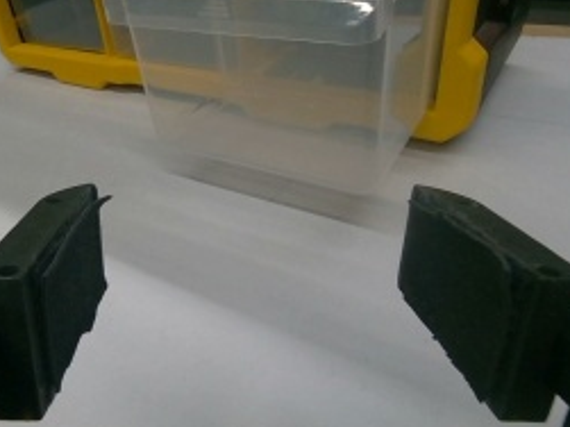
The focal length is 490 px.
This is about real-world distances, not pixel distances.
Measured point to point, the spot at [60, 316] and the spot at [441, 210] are 7.1 cm apart.
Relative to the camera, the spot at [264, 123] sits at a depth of 20.8 cm.
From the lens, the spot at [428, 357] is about 17.3 cm away.
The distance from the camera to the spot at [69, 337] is 8.0 cm.
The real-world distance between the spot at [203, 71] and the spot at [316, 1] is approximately 6.5 cm.
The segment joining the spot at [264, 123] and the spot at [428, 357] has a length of 10.8 cm.
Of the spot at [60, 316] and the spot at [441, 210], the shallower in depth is the spot at [60, 316].
